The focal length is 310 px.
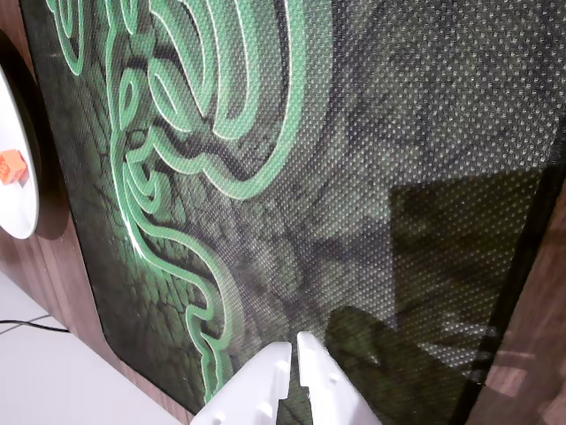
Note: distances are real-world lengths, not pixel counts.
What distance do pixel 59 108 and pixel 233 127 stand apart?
0.492ft

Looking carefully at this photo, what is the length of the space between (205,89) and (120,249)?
0.472 feet

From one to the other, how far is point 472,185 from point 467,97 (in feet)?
0.08

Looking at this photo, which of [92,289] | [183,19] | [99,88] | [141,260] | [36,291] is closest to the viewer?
[183,19]

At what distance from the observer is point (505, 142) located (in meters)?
0.08

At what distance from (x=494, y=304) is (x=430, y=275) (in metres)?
0.02

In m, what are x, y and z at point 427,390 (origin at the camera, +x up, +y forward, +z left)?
(-0.060, 0.118, -0.065)

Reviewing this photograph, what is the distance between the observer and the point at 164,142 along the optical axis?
0.16 metres

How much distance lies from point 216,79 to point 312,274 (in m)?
0.09

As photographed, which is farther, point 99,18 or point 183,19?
point 99,18

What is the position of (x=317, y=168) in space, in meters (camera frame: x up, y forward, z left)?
(0.023, 0.113, -0.022)

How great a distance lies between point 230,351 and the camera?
0.19 metres

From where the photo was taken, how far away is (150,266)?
21.0cm

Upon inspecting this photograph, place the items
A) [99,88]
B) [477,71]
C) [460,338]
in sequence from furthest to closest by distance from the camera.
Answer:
[99,88] > [460,338] > [477,71]

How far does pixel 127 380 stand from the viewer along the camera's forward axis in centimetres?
32.8

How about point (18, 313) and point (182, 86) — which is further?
point (18, 313)

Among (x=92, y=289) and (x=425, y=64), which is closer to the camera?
(x=425, y=64)

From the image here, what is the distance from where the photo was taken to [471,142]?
84 millimetres

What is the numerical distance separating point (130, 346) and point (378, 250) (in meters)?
0.25

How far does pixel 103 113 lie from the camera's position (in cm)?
17.9

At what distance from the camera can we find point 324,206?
11.7cm

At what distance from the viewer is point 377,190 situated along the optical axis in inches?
4.06

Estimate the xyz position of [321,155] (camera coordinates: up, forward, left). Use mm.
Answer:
(28, 110, -23)
